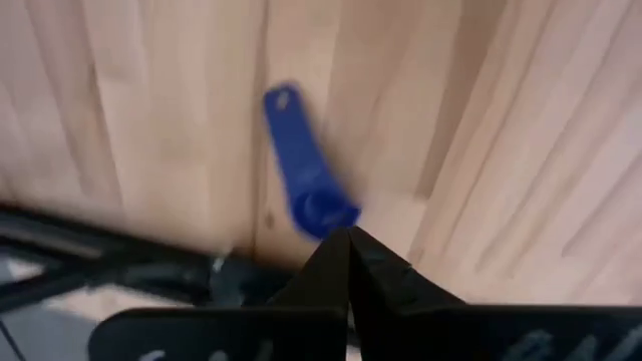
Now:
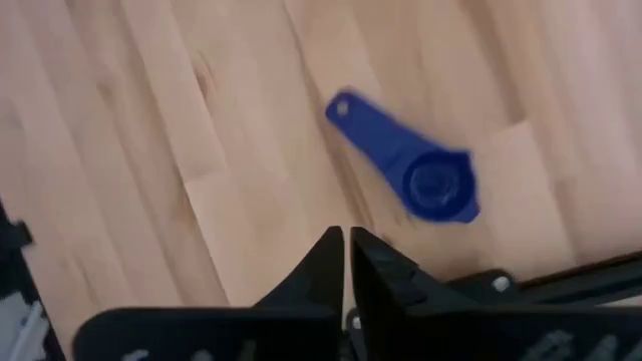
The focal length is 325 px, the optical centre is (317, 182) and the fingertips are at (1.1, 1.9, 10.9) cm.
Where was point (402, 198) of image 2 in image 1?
[292, 205]
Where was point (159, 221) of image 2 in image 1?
[64, 97]
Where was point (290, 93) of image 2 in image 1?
[237, 55]
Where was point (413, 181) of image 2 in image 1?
[306, 202]
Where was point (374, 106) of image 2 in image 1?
[309, 121]
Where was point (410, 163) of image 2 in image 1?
[309, 191]
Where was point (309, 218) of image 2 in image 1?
[213, 172]
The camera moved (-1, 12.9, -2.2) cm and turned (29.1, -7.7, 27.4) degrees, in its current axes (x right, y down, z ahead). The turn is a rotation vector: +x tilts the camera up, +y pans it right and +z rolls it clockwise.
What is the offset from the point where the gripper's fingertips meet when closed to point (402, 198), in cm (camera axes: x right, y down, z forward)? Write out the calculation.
Same point in image 1: (292, 205)
Lens distortion: small
With the camera's turn undone = (292, 205) rotated by (-29.1, 7.7, -27.4) degrees = (395, 387)
Shift in y = 387 - 198 = 189 px
Pixels from centre = 387 - 182 = 205 px
Depth = (focal length * move down - pixels from centre * move ahead) / shift = (325 * 12.9 - 205 * (-2.2)) / 189 = (4192.5 - (-451)) / 189 = 4643.5 / 189 = 24.6 cm
Right of the camera = (x - centre x) * depth / focal length = (402 - 317) * 24.6 / 325 = 6.4 cm
Down from the camera = (y - centre y) * depth / focal length = (198 - 182) * 24.6 / 325 = 1.2 cm
From the fingertips = (right, down, depth) - fingertips = (6.4, 1.2, 24.6) - (1.1, 1.9, 10.9) = (5.3, -0.7, 13.7) cm
Would the fingertips close on that exact spot? no
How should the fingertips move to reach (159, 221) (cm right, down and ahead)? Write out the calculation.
Same point in image 1: (64, 97)
Lens distortion: small
With the camera's turn undone = (64, 97) rotated by (-29.1, 7.7, -27.4) degrees = (138, 377)
Shift in y = 377 - 221 = 156 px
Pixels from centre = 377 - 182 = 195 px
Depth = (focal length * move down - pixels from centre * move ahead) / shift = (325 * 12.9 - 195 * (-2.2)) / 156 = (4192.5 - (-429)) / 156 = 4621.5 / 156 = 29.6 cm
Right of the camera = (x - centre x) * depth / focal length = (159 - 317) * 29.6 / 325 = -14.4 cm
Down from the camera = (y - centre y) * depth / focal length = (221 - 182) * 29.6 / 325 = 3.6 cm
From the fingertips = (right, down, depth) - fingertips = (-14.4, 3.6, 29.6) - (1.1, 1.9, 10.9) = (-15.5, 1.7, 18.7) cm
Would the fingertips close on that exact spot? no
